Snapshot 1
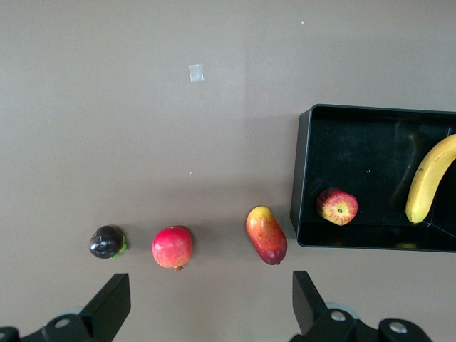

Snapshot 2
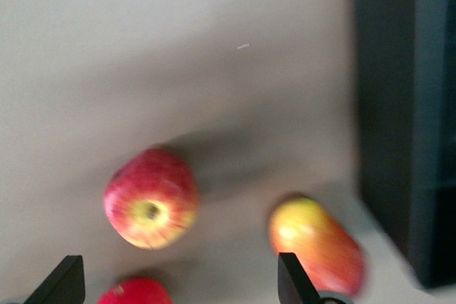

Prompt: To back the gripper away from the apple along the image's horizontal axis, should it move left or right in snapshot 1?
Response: left

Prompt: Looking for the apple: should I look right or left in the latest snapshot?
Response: left

